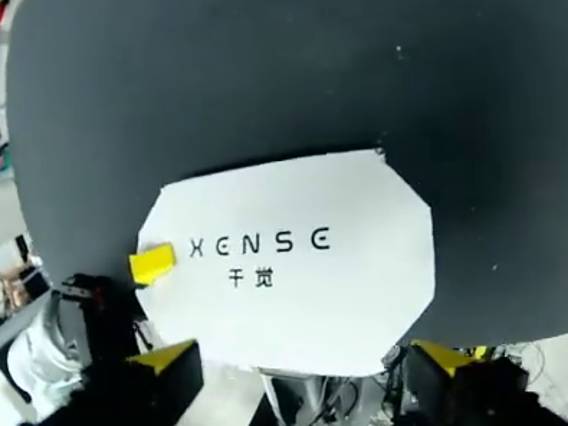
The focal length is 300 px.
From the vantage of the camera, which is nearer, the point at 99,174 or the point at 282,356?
the point at 282,356

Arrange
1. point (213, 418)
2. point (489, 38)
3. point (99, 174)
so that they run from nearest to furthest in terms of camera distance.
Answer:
point (489, 38) < point (99, 174) < point (213, 418)

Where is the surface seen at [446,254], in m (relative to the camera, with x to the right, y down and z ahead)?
(0.143, 0.035, 0.237)

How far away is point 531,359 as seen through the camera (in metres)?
0.958

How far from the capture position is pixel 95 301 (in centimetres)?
25.2

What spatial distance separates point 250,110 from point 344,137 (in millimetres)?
87

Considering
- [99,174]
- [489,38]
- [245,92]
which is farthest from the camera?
[99,174]

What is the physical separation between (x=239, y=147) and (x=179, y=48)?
128 millimetres

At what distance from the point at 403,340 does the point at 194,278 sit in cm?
21.9

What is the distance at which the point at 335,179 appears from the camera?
0.693ft

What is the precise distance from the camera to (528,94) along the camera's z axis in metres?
0.170

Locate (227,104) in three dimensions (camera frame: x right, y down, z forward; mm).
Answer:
(-53, -101, 265)

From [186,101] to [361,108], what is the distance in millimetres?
171

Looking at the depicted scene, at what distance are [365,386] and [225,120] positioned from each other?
1.180 meters

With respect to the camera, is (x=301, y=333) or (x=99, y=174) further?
(x=99, y=174)

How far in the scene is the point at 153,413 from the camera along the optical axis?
6.2cm

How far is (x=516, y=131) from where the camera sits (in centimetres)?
18.4

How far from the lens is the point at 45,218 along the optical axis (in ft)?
1.509

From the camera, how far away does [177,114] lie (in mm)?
287

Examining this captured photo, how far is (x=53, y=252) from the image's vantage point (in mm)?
487

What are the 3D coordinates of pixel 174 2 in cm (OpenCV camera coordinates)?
(-11.9, -22.5, 24.8)

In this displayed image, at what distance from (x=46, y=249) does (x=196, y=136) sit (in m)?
0.499

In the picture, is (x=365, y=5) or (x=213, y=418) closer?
(x=365, y=5)
